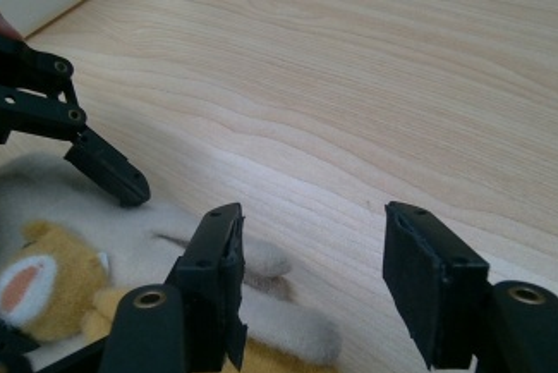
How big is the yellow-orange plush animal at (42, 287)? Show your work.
Physical size ≈ 3.7 cm
Endpoints: (19, 327), (74, 236)
Size in the image = √((74 − 19)² + (327 − 236)²) = 106 px
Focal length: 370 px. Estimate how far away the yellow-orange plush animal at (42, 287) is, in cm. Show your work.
Distance from the camera = focal length × physical size / size in the image = 370 × 3.7 / 106 = 12.9 cm
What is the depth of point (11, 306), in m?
0.125
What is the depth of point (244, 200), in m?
0.204
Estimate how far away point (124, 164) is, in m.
0.171
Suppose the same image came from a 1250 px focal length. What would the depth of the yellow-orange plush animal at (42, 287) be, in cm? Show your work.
Distance from the camera = focal length × physical size / size in the image = 1250 × 3.7 / 106 = 43.6 cm
